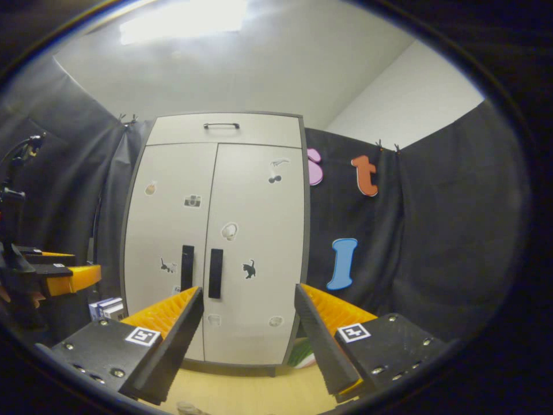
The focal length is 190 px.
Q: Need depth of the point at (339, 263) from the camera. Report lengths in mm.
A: roughly 883 millimetres
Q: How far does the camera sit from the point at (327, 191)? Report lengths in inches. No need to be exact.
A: roughly 37 inches
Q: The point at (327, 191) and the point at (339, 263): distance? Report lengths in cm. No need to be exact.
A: roughly 42 centimetres
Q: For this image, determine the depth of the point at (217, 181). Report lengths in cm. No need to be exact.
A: roughly 48 centimetres
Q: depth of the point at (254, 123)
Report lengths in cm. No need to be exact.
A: roughly 54 centimetres
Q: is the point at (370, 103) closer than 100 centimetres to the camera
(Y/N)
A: N
